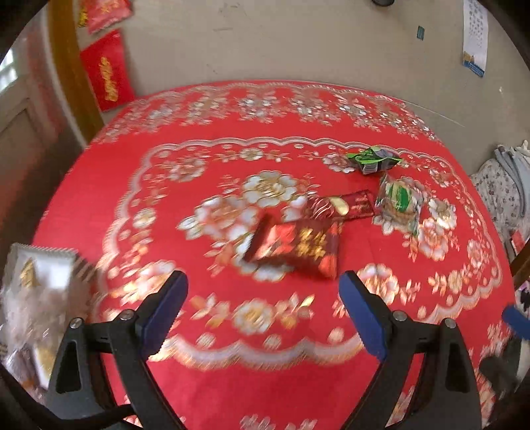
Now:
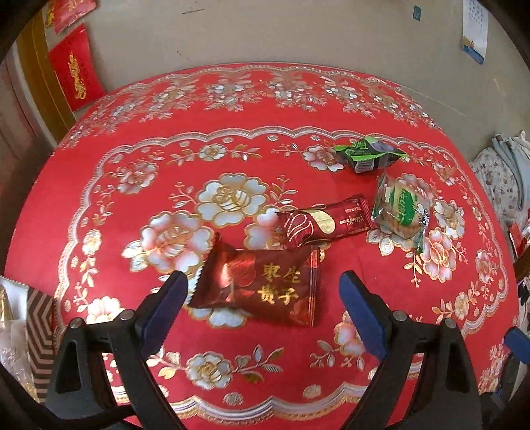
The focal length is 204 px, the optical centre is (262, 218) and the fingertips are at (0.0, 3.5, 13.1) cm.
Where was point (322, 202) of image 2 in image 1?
[338, 193]
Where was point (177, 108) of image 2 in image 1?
[215, 116]
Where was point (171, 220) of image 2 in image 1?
[223, 201]
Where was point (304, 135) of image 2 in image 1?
[323, 145]
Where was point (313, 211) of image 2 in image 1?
[332, 198]
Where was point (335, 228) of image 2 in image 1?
[348, 211]
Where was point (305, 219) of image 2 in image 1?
[327, 203]
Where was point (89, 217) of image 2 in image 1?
[141, 198]
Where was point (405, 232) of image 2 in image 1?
[402, 218]
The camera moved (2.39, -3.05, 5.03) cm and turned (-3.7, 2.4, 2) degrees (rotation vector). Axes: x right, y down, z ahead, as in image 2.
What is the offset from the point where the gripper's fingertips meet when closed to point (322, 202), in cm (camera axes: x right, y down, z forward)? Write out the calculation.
Match in image 1: (338, 193)
Lens distortion: small
With the camera's turn undone = (338, 193) rotated by (3.7, -2.4, -2) degrees = (328, 177)
Parallax in y = 177 - 202 = -25 px
Pixels from centre = 177 - 218 = -41 px
Depth = (focal length * move down - pixels from centre * move ahead) / parallax = (204 * (-3.05) - (-41) * 5.03) / (-25) = (-622.2 - (-206.23)) / (-25) = -415.97 / (-25) = 16.6 cm
Right of the camera = (x - centre x) * depth / focal length = (322 - 262) * 16.6 / 204 = 4.9 cm
Down from the camera = (y - centre y) * depth / focal length = (202 - 218) * 16.6 / 204 = -1.3 cm
From the fingertips = (right, down, depth) - fingertips = (4.9, -1.3, 16.6) - (0.0, 3.5, 13.1) = (4.9, -4.8, 3.5) cm
Between the fingers? no
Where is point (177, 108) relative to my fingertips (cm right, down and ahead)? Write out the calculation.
Match in image 1: (215, 116)
Lens distortion: too large to triangulate
Estimated depth ≈ 25.4 cm
Right of the camera ≈ -12.8 cm
Down from the camera ≈ -16.5 cm
From the fingertips = (right, down, depth) - fingertips = (-12.8, -16.5, 25.4) - (0.0, 3.5, 13.1) = (-12.8, -20.0, 12.3) cm
Between the fingers? no
